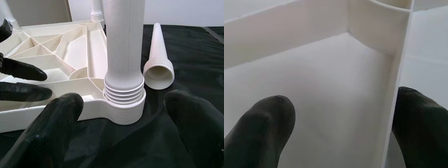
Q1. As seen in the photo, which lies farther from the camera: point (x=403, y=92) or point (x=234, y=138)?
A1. Point (x=403, y=92) is the more distant one.

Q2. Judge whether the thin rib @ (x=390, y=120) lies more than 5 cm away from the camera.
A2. Yep

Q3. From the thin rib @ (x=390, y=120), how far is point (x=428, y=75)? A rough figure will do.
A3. Around 5 cm.

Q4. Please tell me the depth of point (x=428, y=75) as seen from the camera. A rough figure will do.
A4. Somewhere near 12 cm.

